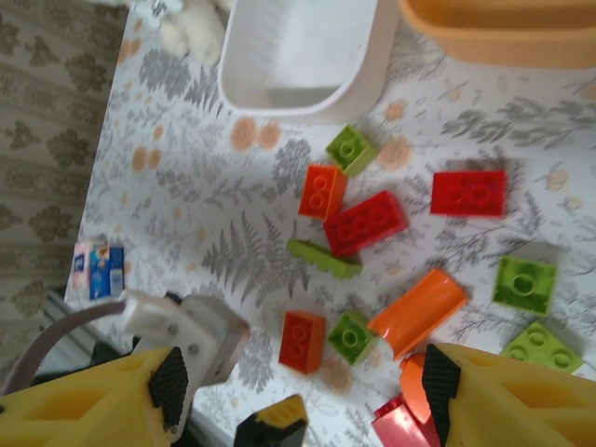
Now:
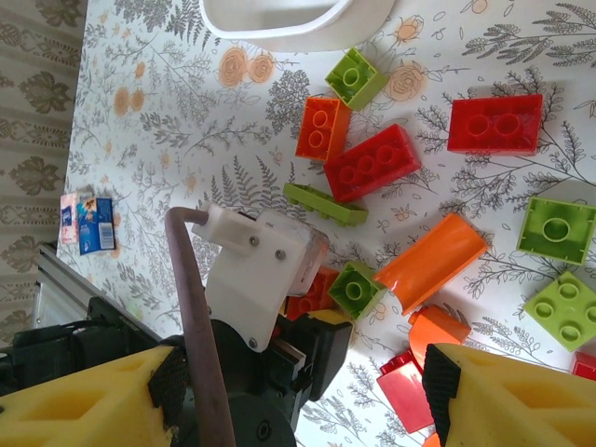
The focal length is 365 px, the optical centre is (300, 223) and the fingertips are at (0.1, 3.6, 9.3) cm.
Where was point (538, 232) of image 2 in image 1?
[509, 286]
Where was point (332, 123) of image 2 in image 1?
[331, 187]
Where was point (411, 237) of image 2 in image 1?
[401, 288]
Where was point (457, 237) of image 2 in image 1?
[441, 290]
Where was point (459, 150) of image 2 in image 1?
[440, 214]
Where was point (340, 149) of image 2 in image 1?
[337, 209]
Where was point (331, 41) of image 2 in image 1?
[329, 119]
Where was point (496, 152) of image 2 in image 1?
[471, 216]
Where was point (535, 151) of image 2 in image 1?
[504, 216]
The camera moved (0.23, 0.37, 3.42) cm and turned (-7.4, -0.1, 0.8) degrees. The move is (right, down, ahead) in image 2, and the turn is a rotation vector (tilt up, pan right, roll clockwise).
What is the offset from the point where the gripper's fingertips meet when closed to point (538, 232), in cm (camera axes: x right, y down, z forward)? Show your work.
Match in image 1: (509, 286)
Lens distortion: small
Corrected for the turn = (509, 286) rotated by (7.4, 0.1, -0.8) degrees = (508, 235)
Parallax in x = 508 - 538 = -30 px
Pixels from centre = 508 - 300 = 208 px
Depth = (focal length * move right - pixels from centre * move ahead) / parallax = (365 * 0.23 - 208 * 3.42) / (-30) = (83.95 - 711.36) / (-30) = -627.41 / (-30) = 20.9 cm
Right of the camera ~ 13.8 cm
Down from the camera ~ 0.5 cm
From the fingertips = (right, down, depth) - fingertips = (13.8, 0.5, 20.9) - (0.1, 3.6, 9.3) = (13.7, -3.1, 11.6) cm
Between the fingers? no
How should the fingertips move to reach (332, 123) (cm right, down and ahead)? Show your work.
Match in image 1: (331, 187)
Lens distortion: small
Corrected for the turn = (331, 187) rotated by (7.4, 0.1, -0.8) degrees = (331, 138)
Parallax in y = 138 - 123 = 15 px
Pixels from centre = 138 - 223 = -85 px
Depth = (focal length * move down - pixels from centre * move ahead) / parallax = (365 * 0.37 - (-85) * 3.42) / 15 = (135.05 - (-290.7)) / 15 = 425.75 / 15 = 28.4 cm
Right of the camera = (x - centre x) * depth / focal length = (332 - 300) * 28.4 / 365 = 2.5 cm
Down from the camera = (y - centre y) * depth / focal length = (123 - 223) * 28.4 / 365 = -7.8 cm
From the fingertips = (right, down, depth) - fingertips = (2.5, -7.8, 28.4) - (0.1, 3.6, 9.3) = (2.4, -11.4, 19.1) cm
Between the fingers? no
